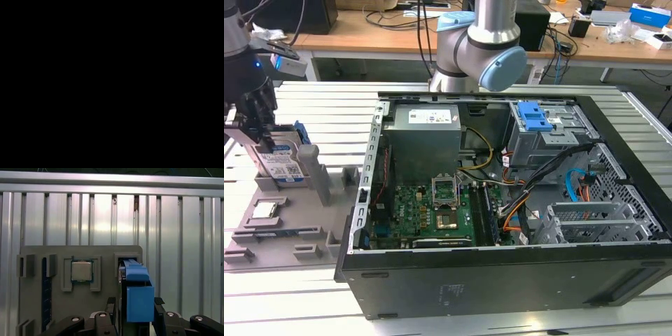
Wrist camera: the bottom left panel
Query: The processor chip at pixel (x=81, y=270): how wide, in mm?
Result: 32 mm
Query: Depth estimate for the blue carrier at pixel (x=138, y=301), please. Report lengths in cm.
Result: 11.5 cm
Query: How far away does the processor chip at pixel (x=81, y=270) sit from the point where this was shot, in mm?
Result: 251 mm
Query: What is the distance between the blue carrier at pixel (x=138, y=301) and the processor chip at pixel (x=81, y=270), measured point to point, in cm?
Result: 15.9 cm
